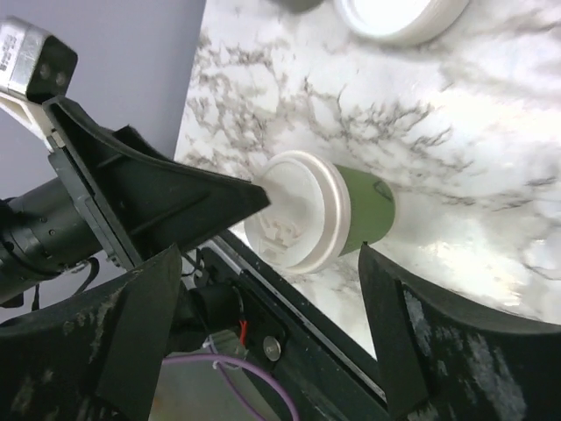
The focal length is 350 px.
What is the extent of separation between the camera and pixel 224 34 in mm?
480

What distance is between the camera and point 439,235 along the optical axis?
11.11 inches

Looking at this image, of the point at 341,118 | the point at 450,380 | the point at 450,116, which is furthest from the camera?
the point at 341,118

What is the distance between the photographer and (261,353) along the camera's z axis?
44.1 cm

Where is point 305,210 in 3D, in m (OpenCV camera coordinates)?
(0.015, -0.002, 0.229)

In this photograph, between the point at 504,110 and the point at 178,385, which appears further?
the point at 178,385

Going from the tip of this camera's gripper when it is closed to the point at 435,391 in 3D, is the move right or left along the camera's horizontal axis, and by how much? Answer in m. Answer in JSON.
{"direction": "right", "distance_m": 0.040}

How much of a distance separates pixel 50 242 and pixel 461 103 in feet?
1.00

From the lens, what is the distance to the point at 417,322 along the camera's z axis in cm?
8.5

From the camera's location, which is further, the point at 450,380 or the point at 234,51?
the point at 234,51

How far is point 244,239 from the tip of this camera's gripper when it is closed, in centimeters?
32.1

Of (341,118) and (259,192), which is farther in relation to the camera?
(341,118)

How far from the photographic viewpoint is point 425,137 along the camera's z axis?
0.29 meters

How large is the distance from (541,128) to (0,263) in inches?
14.05

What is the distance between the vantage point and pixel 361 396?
343 millimetres

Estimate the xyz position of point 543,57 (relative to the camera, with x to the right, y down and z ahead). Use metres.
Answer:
(0.176, -0.104, 0.230)

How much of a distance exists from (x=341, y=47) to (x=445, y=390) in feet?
1.12

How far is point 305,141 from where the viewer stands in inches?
15.02

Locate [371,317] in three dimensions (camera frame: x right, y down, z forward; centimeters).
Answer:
(3.3, 3.9, 12.8)

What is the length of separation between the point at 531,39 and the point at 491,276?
0.556 feet

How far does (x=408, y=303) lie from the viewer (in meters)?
0.09

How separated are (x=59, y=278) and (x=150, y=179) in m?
0.54

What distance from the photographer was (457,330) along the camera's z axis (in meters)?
0.07

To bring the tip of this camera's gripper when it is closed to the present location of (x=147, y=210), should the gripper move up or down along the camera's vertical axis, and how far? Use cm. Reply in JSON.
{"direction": "up", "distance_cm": 2.0}

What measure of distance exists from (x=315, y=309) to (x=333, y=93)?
0.23 m

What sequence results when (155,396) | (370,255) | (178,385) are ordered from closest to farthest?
(370,255), (178,385), (155,396)

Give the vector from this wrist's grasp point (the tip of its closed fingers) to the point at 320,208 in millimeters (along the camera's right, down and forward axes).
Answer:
(30, -22, 71)
